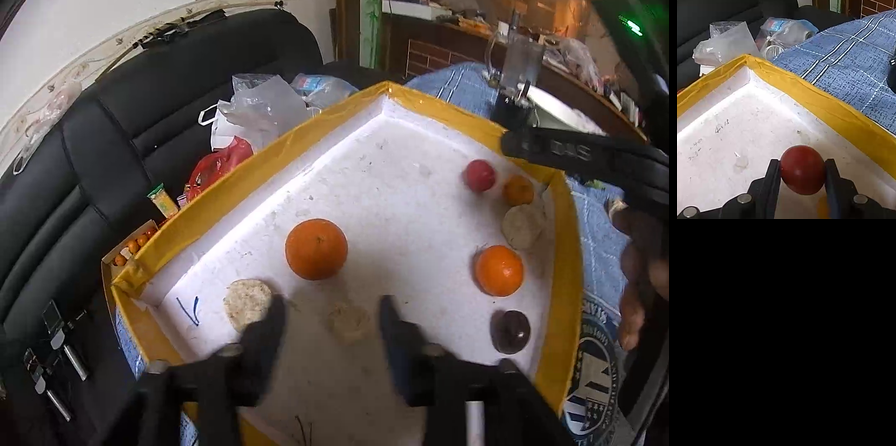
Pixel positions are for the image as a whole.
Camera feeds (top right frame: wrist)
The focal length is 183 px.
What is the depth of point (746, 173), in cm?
13.8
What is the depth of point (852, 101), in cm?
18.7
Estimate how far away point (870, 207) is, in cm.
6.9
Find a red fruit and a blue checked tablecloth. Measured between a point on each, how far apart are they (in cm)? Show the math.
Red fruit: at (802, 170), depth ≈ 9.5 cm
Blue checked tablecloth: at (862, 66), depth ≈ 22.2 cm
Gap across the image ≈ 12.5 cm
Depth gap = 22.2 - 9.5 = 12.7 cm
Straight-line distance = sqrt(gap across the image^2 + depth gap^2) = sqrt(12.5^2 + 12.7^2) = 17.8 cm
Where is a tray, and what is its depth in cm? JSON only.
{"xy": [833, 113], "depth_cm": 14.1}
